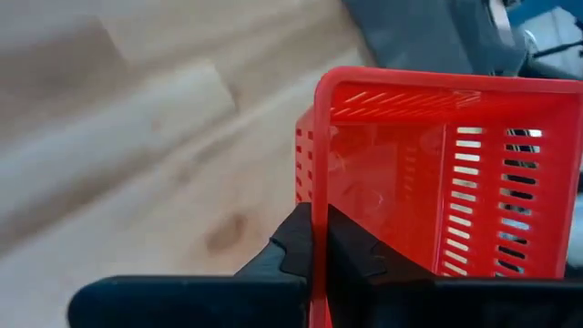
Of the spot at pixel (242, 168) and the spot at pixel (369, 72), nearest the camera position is the spot at pixel (369, 72).
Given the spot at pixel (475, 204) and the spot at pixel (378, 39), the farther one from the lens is the spot at pixel (378, 39).
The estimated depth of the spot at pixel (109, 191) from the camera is 0.167m.
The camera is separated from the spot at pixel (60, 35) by 0.158m.
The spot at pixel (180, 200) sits 0.188m from the camera.
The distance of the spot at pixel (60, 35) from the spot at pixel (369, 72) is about 0.171m.
